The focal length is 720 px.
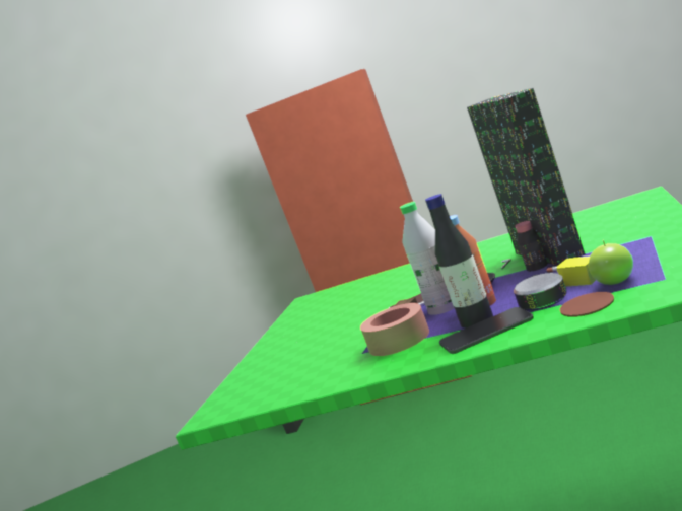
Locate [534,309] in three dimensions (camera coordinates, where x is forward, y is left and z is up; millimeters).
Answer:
(1197, -323, -91)

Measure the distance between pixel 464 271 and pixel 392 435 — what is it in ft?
5.926

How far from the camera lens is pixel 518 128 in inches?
52.21

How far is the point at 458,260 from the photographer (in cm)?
120.4

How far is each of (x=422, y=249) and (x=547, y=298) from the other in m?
0.259

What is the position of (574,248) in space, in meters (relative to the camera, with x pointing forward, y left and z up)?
(1.377, -0.450, 0.013)

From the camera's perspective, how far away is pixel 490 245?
1.722 meters

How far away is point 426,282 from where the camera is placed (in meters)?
1.356

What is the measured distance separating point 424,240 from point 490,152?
0.910 feet

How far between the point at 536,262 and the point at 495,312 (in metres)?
0.199

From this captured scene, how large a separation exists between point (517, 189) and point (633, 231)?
0.245 m

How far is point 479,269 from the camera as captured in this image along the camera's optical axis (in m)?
1.290

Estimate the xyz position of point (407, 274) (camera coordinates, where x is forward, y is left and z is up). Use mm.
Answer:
(1757, -162, -46)

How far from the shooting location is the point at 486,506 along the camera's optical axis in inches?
85.83

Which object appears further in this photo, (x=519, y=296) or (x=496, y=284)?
(x=496, y=284)

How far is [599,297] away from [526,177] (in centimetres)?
31.7

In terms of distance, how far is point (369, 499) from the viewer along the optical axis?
247.7cm

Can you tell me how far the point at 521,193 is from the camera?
1.410m

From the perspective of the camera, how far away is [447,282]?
4.034 ft
